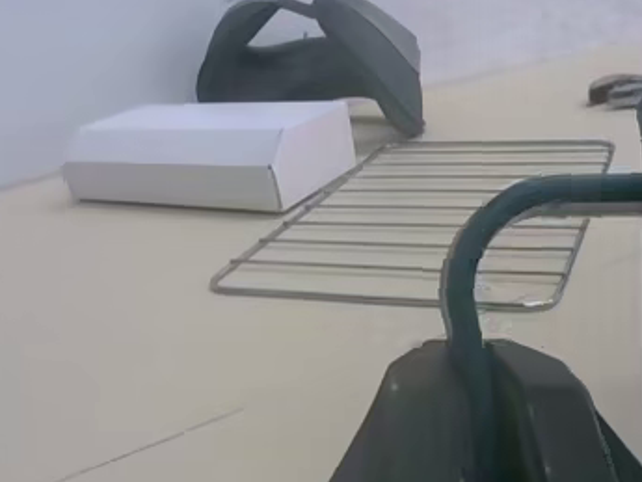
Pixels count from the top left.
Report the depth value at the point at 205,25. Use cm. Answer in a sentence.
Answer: Looking through the camera, the point at 205,25 is about 61.7 cm away.
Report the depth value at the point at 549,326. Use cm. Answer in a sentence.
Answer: Looking through the camera, the point at 549,326 is about 27.4 cm away.
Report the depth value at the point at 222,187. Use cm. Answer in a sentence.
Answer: Looking through the camera, the point at 222,187 is about 46.1 cm away.
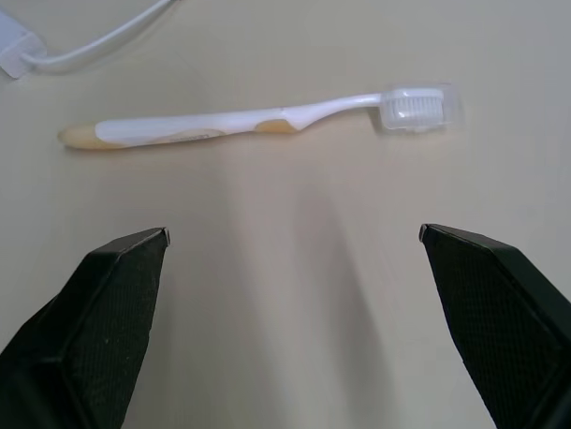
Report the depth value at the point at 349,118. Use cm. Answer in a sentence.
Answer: Looking through the camera, the point at 349,118 is about 18.0 cm away.
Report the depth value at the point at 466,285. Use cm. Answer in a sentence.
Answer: Looking through the camera, the point at 466,285 is about 8.1 cm away.
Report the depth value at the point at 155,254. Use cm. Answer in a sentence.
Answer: Looking through the camera, the point at 155,254 is about 9.4 cm away.
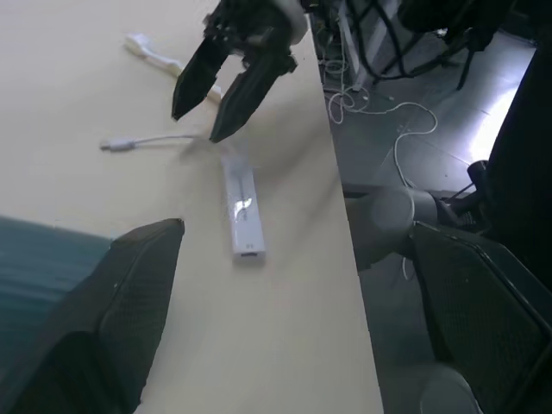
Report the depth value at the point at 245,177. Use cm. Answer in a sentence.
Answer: Looking through the camera, the point at 245,177 is about 30.0 cm away.
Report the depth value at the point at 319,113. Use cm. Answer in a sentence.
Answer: Looking through the camera, the point at 319,113 is about 37.2 cm away.
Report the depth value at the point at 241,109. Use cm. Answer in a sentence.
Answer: Looking through the camera, the point at 241,109 is about 25.8 cm away.
